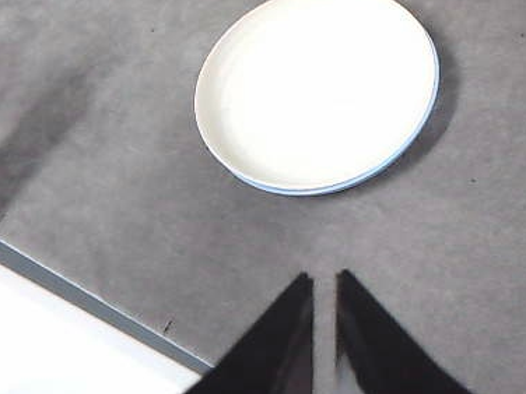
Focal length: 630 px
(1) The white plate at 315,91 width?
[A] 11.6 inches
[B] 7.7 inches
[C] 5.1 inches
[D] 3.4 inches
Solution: [B]
